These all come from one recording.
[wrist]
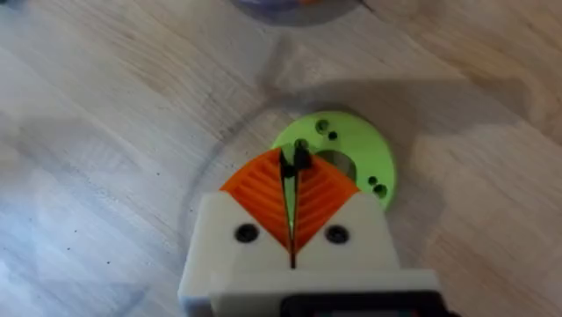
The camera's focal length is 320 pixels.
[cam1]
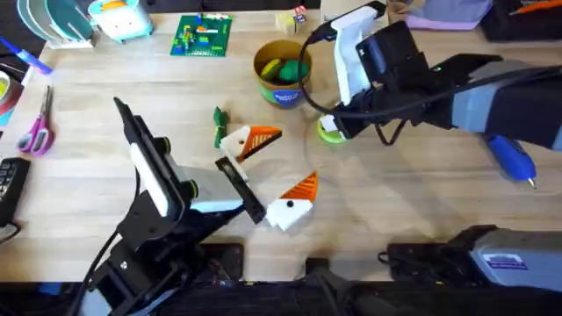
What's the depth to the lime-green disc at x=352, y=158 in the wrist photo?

214 mm

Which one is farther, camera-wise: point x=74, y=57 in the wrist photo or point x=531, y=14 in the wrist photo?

point x=74, y=57 in the wrist photo

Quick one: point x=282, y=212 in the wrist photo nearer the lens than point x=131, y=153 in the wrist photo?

yes

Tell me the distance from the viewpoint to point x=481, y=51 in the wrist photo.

229 mm

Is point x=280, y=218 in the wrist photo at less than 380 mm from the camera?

yes

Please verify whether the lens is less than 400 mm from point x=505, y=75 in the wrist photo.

yes

